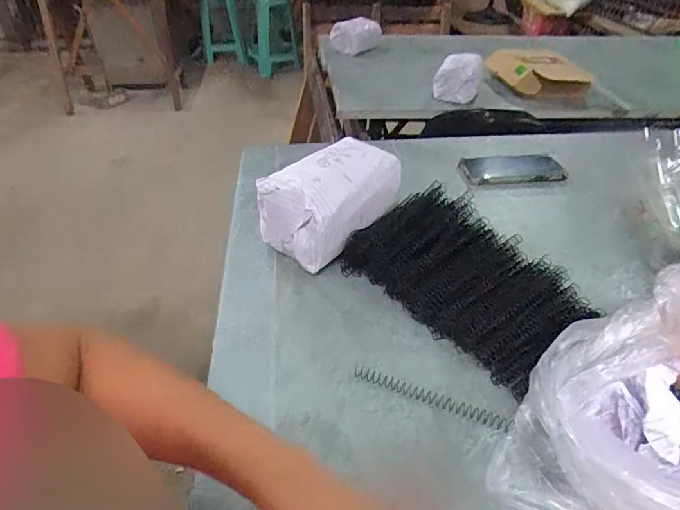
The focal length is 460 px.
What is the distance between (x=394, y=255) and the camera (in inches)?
22.67

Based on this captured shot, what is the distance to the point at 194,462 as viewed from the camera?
30.6 centimetres

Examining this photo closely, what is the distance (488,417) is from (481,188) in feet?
1.517

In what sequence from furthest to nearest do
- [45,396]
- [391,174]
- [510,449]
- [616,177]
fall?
[616,177], [391,174], [510,449], [45,396]

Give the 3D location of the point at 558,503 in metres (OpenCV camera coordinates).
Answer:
(0.166, 0.189, 0.345)

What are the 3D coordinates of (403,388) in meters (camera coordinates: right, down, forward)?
(0.063, 0.132, 0.449)

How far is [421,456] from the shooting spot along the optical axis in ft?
1.298

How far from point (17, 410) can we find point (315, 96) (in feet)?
6.532

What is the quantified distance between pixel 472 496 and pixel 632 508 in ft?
0.372

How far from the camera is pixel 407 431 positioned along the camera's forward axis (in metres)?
0.415

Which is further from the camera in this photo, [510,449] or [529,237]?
[529,237]

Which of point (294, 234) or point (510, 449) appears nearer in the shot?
point (510, 449)

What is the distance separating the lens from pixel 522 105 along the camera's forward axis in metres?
1.635

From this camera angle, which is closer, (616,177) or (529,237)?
(529,237)

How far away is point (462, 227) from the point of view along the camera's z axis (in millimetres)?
590

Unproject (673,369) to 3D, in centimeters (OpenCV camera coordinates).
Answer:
(29.4, 10.1, 40.2)

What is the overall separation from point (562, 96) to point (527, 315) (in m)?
1.383

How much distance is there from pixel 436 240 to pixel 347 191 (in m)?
0.131

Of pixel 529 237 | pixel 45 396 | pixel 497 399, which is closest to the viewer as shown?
pixel 45 396

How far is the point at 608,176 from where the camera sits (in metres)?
0.783

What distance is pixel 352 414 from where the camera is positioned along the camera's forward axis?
0.432 meters

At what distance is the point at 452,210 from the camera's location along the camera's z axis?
60.5 cm

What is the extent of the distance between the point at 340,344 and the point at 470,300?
0.159 meters
